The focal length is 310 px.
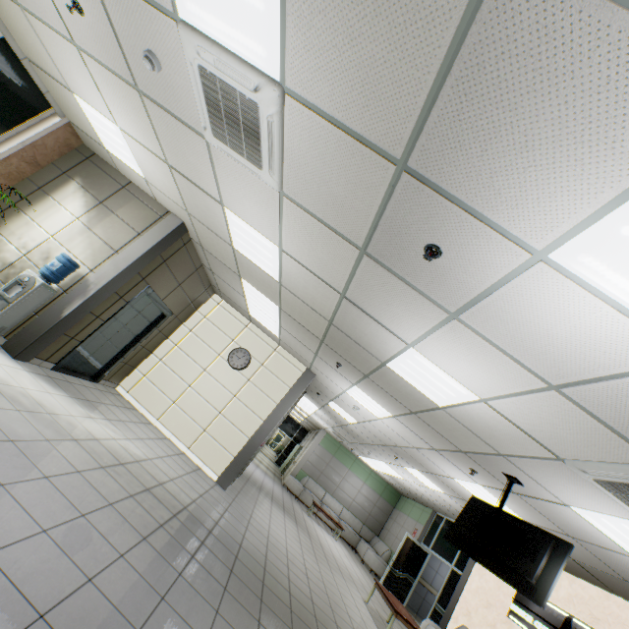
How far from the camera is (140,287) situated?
19.4 ft

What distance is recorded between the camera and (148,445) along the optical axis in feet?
18.8

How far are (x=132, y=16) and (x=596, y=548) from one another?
850 centimetres

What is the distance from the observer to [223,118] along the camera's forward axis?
8.94 ft

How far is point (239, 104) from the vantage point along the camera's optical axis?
97.4 inches

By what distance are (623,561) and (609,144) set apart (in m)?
6.01

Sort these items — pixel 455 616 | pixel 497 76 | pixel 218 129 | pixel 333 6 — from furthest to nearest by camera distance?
1. pixel 455 616
2. pixel 218 129
3. pixel 333 6
4. pixel 497 76

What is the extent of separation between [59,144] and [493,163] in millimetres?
7410

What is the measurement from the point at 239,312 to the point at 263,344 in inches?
43.6

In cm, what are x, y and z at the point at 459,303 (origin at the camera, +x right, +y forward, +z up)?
(121, 263, 9)

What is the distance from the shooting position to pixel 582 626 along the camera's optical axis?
5.82 meters

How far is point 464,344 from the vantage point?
3.01 m

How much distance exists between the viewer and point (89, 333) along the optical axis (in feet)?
18.4

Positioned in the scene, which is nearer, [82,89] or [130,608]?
[130,608]

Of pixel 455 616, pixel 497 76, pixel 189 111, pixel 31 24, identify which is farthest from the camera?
pixel 455 616

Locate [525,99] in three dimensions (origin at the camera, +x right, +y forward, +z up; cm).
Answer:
(93, 138, 94)

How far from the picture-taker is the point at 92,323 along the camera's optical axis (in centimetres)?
551

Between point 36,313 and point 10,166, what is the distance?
108 inches

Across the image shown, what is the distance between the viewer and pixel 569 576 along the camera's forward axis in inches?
261

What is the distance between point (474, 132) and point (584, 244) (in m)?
0.83

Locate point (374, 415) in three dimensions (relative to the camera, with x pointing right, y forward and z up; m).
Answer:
(1.40, 7.27, -2.33)

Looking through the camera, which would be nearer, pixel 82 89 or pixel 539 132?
pixel 539 132
